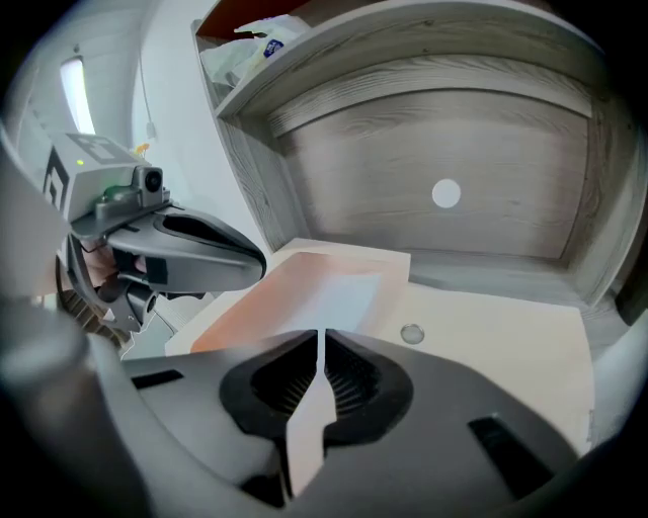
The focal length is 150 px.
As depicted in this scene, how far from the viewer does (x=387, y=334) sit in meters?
0.172

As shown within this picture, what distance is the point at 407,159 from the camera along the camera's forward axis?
0.207m

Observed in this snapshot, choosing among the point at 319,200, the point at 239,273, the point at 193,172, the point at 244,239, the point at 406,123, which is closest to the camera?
the point at 239,273

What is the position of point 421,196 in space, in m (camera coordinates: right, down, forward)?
(0.173, -0.104, 0.231)

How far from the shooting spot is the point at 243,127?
21.2 centimetres

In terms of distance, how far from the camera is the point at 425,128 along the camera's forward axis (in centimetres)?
16.5

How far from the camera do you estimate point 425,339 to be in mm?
147

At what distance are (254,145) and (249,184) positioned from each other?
0.082 meters

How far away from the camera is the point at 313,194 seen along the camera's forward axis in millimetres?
334

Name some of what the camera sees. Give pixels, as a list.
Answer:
- worktop [495, 349]
- sheet [338, 294]
- pink folder [248, 305]

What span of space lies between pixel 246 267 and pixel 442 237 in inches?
12.75

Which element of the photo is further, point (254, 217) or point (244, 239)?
point (254, 217)

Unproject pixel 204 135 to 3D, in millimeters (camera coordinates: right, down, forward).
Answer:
(-418, -428, 372)

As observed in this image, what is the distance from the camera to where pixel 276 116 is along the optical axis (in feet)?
0.787

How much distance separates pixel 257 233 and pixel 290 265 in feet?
0.320

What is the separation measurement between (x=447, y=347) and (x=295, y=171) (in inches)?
15.87

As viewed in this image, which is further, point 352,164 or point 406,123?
point 352,164

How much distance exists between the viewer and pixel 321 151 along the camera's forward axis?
26.5 cm
